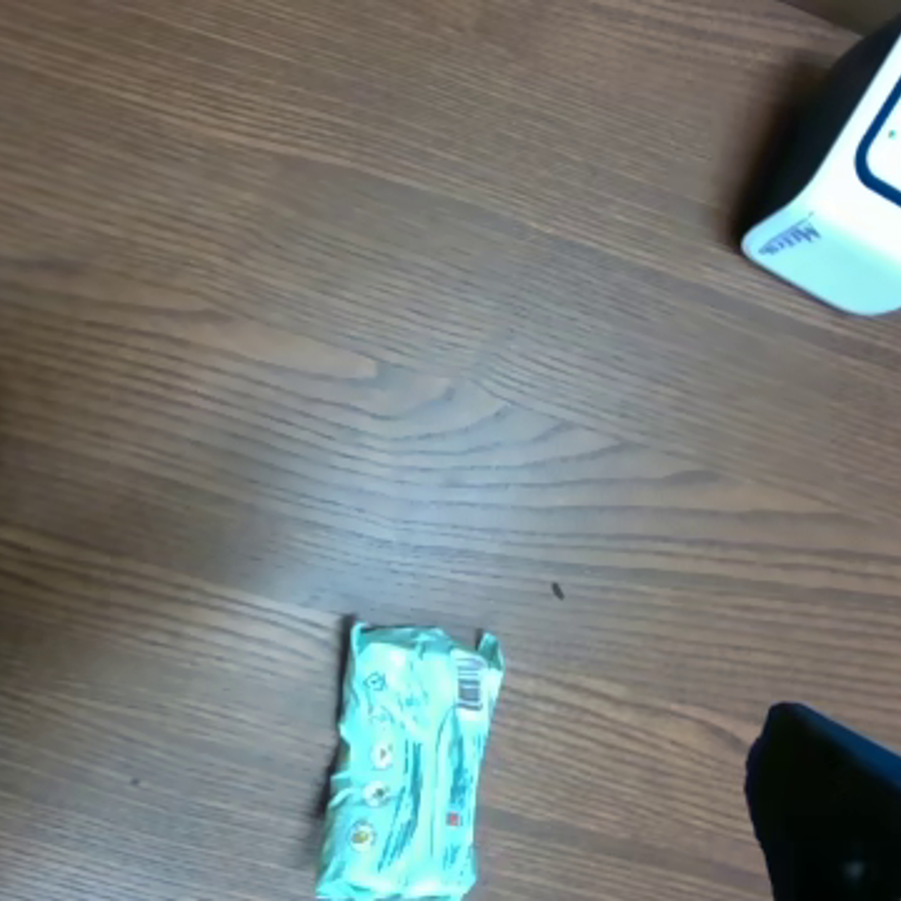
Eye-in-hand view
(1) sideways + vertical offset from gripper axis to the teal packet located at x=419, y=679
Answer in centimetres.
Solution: right: 3.0, down: 18.4
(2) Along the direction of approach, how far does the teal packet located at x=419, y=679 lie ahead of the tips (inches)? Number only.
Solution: 8.5
